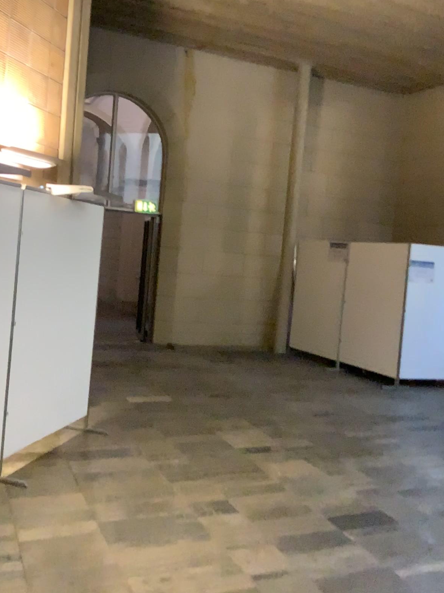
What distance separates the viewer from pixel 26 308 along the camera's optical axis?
4.06m

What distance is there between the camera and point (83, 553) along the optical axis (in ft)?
10.5

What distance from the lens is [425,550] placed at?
362 cm

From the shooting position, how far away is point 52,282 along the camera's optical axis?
4358 mm

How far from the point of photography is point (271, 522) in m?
3.78

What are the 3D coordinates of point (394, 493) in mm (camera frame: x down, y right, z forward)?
(1424, 1245, 4448)

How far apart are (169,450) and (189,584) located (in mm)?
1942

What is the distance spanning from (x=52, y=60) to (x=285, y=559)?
149 inches

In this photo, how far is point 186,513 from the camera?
3.79 meters

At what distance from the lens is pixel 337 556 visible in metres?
3.43

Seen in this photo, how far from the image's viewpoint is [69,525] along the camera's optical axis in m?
3.50

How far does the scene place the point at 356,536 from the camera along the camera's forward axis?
12.2 ft

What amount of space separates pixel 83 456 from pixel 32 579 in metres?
1.71

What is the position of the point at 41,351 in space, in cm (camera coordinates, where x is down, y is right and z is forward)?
(39, -130, 430)

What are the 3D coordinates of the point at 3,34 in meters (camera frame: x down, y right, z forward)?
(-1.72, -1.43, 3.86)

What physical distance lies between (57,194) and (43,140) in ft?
1.66
